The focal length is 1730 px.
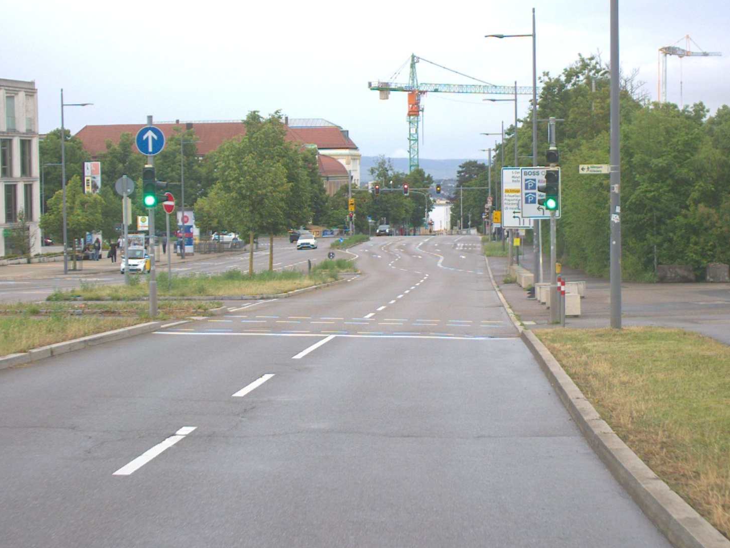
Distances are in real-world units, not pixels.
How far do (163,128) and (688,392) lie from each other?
20675 mm

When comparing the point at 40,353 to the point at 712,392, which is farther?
the point at 40,353

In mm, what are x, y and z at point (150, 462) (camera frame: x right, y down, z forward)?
(-1471, 1288, 11834)

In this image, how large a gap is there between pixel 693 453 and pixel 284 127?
56555mm

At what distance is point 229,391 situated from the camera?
17386mm

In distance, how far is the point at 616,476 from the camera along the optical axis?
37.3 ft

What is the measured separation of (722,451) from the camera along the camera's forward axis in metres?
11.6

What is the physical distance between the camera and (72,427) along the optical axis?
13.9 meters

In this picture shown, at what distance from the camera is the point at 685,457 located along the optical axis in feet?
38.4

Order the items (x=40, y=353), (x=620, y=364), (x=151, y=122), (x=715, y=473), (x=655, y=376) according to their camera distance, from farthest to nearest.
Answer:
(x=151, y=122), (x=40, y=353), (x=620, y=364), (x=655, y=376), (x=715, y=473)

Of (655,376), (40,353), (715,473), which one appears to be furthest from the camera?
(40,353)

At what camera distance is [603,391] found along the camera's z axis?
54.5 feet

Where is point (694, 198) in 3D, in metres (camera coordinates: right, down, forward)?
(12.89, -2.94, 67.84)

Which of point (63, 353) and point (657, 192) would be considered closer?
point (63, 353)

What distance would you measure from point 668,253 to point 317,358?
48377 millimetres

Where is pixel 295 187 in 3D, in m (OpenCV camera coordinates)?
(-2.70, -3.32, 66.78)

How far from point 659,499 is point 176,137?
26.2m

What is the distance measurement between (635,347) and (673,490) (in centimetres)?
1346

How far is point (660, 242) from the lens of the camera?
68.8 meters

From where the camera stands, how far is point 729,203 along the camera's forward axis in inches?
2663

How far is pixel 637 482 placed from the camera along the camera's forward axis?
432 inches

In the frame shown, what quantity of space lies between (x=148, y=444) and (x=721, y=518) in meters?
5.10

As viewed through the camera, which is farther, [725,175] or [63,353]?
[725,175]
